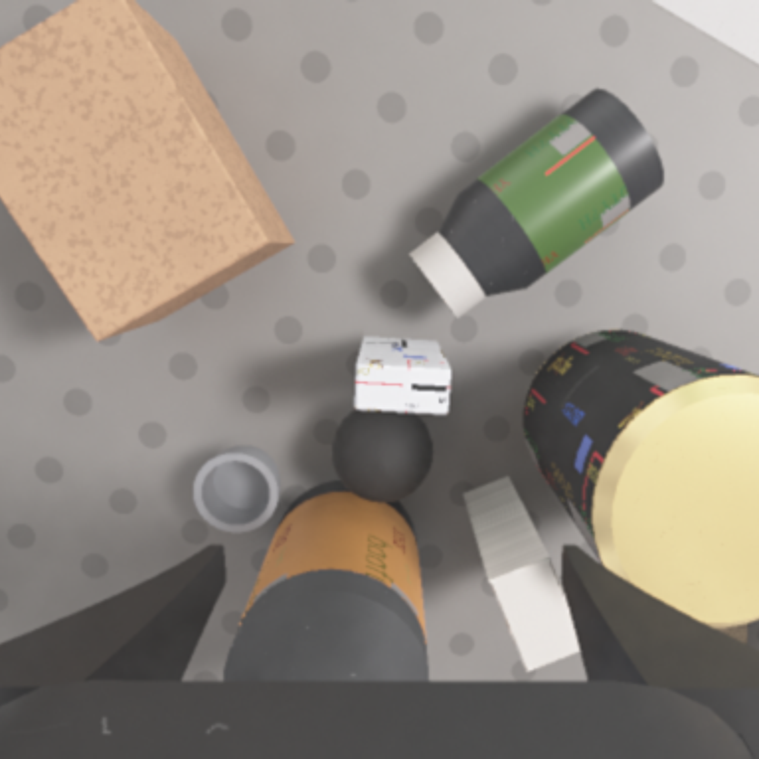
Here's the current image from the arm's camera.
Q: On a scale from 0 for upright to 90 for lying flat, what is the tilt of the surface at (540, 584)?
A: ~90 deg.
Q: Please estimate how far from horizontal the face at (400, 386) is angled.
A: ~0 deg.
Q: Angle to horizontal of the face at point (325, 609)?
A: ~57 deg.
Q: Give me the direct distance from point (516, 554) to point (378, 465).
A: ~6 centimeters.
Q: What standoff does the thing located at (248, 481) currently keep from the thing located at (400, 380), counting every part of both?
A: ~5 centimeters.
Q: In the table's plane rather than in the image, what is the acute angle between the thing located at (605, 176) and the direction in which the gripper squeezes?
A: ~37 deg.
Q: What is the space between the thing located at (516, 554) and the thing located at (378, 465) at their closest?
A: ~2 centimeters.
